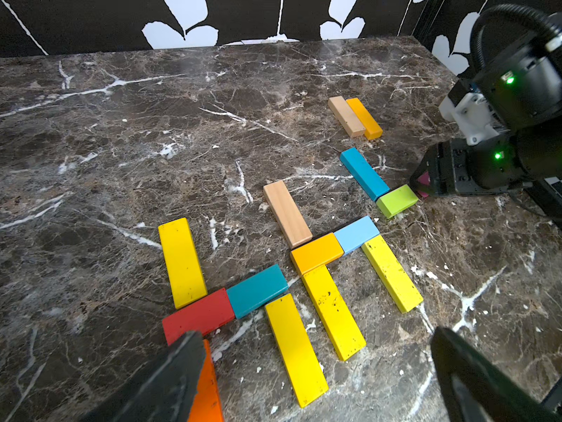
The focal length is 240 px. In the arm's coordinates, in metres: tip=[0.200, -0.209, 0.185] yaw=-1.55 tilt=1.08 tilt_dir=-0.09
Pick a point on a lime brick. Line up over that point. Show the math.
Lime brick: at (397, 201)
Spot straight below the gripper: (279, 361)
Gap right in the image ≈ 0.158 m
Gap up in the image ≈ 0.188 m
Image right, in the arm's axes = (cos(yaw), sin(yaw)) = (cos(-1.55), sin(-1.55)) = (0.021, -1.000)
Image up, in the arm's axes = (-sin(yaw), cos(yaw)) = (1.000, 0.021)
Move = gap right · image right + gap up · image up = 0.158 · (0.021, -1.000) + 0.188 · (1.000, 0.021) = (0.191, -0.154) m
Goal = tip + move = (0.200, -0.209) + (0.191, -0.154) = (0.391, -0.363) m
Length of the move = √(0.191² + (-0.154)²) = 0.245 m
Lined up already (within 0.02 m)? 0.245 ≥ 0.02, so no
